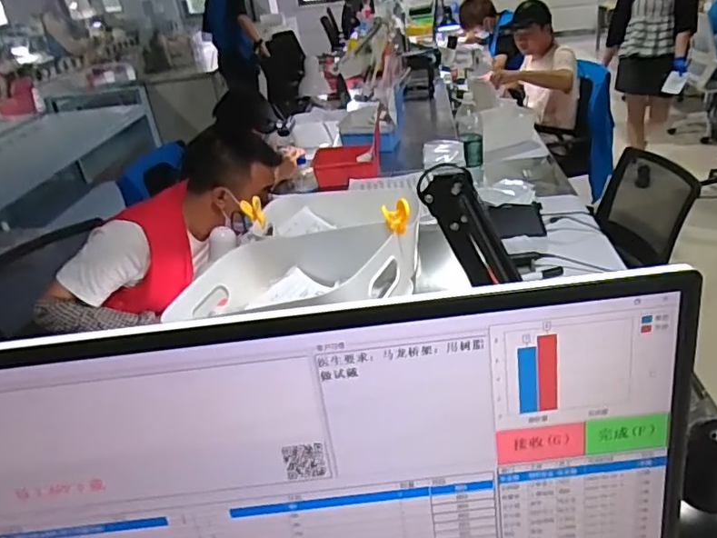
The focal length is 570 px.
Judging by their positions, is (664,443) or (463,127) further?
(463,127)

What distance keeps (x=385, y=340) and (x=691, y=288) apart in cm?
14.2

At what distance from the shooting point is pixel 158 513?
0.299 m

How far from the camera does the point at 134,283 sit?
140.6cm

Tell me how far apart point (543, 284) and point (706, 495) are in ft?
1.429

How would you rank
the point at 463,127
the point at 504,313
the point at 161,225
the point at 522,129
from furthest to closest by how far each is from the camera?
the point at 522,129
the point at 463,127
the point at 161,225
the point at 504,313

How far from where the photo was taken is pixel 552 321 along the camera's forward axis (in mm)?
255

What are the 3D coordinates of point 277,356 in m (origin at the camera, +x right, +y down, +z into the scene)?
(-0.037, 0.040, 0.265)

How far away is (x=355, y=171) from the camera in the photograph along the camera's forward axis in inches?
60.68

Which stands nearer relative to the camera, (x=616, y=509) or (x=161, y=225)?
(x=616, y=509)

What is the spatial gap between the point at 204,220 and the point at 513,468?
1.289m

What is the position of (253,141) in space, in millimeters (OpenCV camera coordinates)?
(-255, -316, 1429)

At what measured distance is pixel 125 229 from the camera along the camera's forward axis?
54.26 inches

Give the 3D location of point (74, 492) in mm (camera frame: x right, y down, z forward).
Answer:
(-139, 110, 292)

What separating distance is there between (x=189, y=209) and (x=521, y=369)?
4.290 ft

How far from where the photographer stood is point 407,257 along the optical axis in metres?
1.043

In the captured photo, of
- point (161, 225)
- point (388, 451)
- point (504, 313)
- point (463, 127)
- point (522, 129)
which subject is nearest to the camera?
point (504, 313)

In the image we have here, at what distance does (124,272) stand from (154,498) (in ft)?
3.871

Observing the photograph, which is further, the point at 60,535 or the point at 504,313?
the point at 60,535

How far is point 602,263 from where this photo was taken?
1.502 m

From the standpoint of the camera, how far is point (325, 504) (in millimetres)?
297

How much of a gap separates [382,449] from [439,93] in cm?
218.2

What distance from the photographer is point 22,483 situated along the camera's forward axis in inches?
11.53
